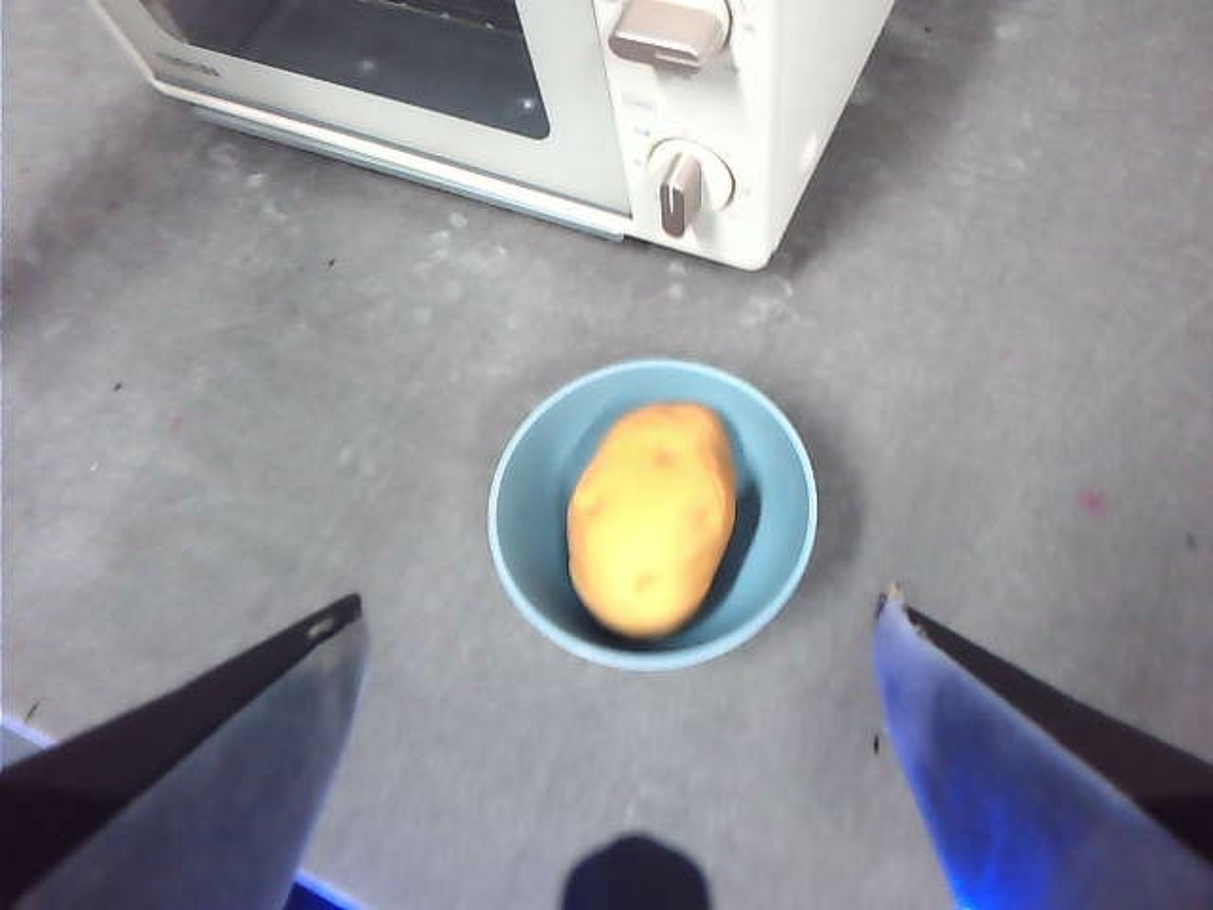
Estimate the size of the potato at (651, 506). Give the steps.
Actual size ≈ 8.8 cm
Edge pixels: (651, 406), (651, 636)
Size in the image = 636 - 406 = 230 px
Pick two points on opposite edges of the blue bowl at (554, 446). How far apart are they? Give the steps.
Actual size ≈ 11.9 cm
Edge pixels: (489, 515), (815, 515)
Size in the image = 815 - 489 = 326 px
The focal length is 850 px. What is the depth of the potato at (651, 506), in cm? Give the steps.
Depth = focal length · actual size / size in the image = 850 · 8.8 / 230 = 32.5 cm
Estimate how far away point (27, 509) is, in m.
0.405
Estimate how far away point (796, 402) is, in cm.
38.3
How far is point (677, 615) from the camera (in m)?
0.315
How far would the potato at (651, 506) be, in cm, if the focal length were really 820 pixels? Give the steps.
Depth = focal length · actual size / size in the image = 820 · 8.8 / 230 = 31.4 cm
